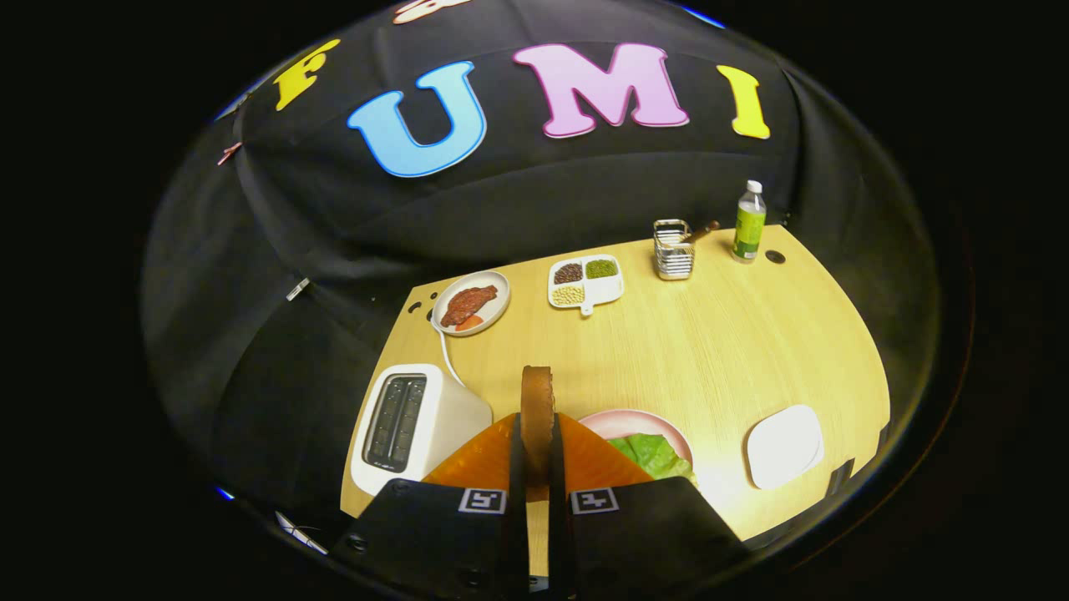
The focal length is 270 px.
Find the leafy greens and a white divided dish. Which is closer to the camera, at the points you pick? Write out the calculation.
Leafy greens: pixel (655, 455), depth ≈ 27.2 cm
White divided dish: pixel (585, 282), depth ≈ 56.7 cm
Depths: 27.2 < 56.7
Answer: leafy greens
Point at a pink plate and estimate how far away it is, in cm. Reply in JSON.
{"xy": [622, 420], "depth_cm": 33.7}
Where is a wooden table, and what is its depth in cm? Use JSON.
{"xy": [710, 342], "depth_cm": 39.5}
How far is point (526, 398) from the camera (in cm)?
12.8
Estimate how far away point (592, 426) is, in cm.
34.3
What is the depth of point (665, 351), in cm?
41.5
